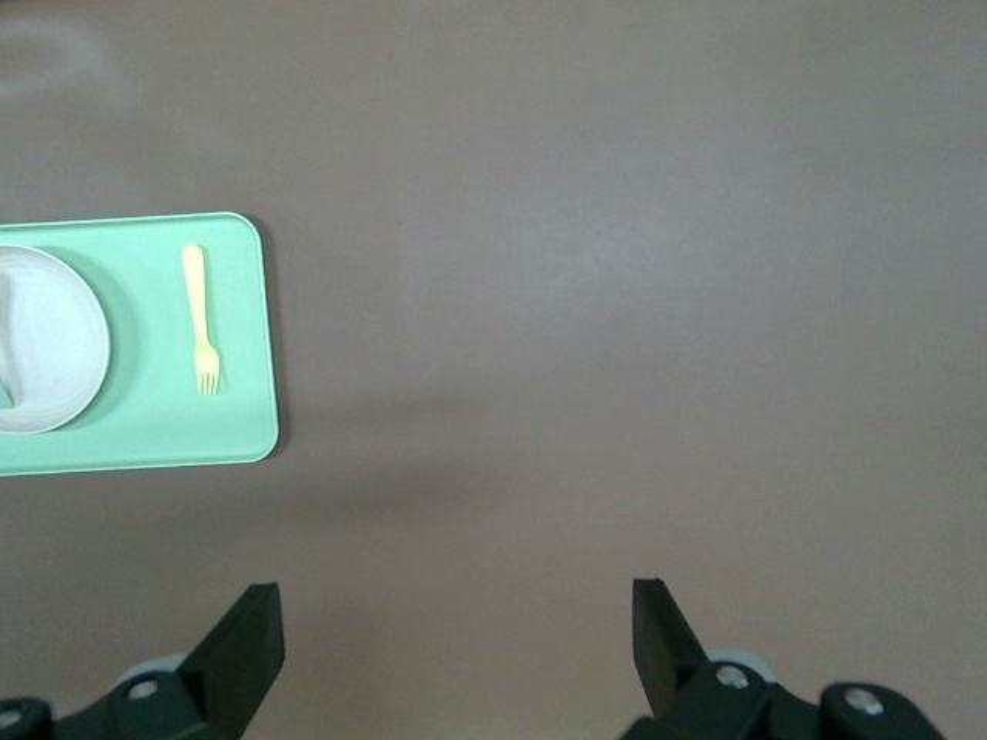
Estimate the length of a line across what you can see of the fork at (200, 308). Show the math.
Real size ≈ 15.9 cm
Edge pixels: (192, 243), (211, 393)
Apparent size = √((211 - 192)² + (393 - 243)²) = 151 px
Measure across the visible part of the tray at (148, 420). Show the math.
Real size ≈ 26.8 cm
Edge pixels: (126, 219), (140, 468)
Apparent size = √((140 - 126)² + (468 - 219)²) = 249 px
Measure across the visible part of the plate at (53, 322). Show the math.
Real size ≈ 18.0 cm
Edge pixels: (54, 258), (54, 427)
Apparent size = 427 - 258 = 169 px
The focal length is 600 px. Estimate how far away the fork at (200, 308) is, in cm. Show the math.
Depth = focal length · real size / apparent size = 600 · 15.9 / 151 = 63.2 cm
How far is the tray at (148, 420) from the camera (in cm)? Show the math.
Depth = focal length · real size / apparent size = 600 · 26.8 / 249 = 64.6 cm
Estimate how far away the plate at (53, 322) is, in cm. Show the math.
Depth = focal length · real size / apparent size = 600 · 18.0 / 169 = 63.9 cm
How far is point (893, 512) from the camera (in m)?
0.656
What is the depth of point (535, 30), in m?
0.601
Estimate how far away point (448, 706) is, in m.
0.683
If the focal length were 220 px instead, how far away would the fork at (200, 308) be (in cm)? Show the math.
Depth = focal length · real size / apparent size = 220 · 15.9 / 151 = 23.2 cm
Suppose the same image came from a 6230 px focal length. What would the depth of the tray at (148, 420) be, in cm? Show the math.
Depth = focal length · real size / apparent size = 6230 · 26.8 / 249 = 670.5 cm
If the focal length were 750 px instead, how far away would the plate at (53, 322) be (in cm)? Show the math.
Depth = focal length · real size / apparent size = 750 · 18.0 / 169 = 79.9 cm
